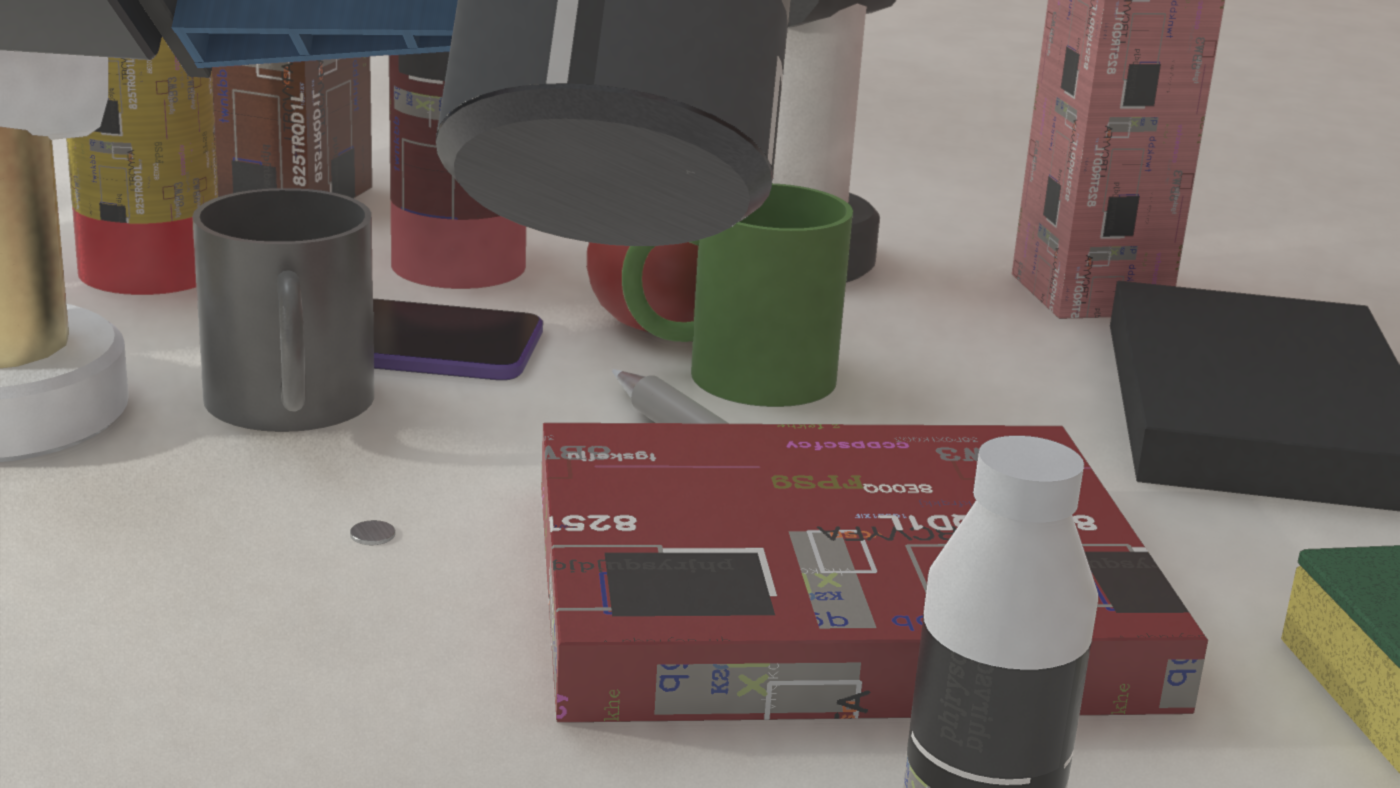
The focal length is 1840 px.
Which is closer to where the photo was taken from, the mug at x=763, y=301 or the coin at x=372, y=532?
The coin.
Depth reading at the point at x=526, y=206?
~37.2 cm.
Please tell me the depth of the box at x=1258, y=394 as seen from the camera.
~86.7 cm.
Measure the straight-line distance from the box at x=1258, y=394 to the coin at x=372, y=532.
~41.7 cm.
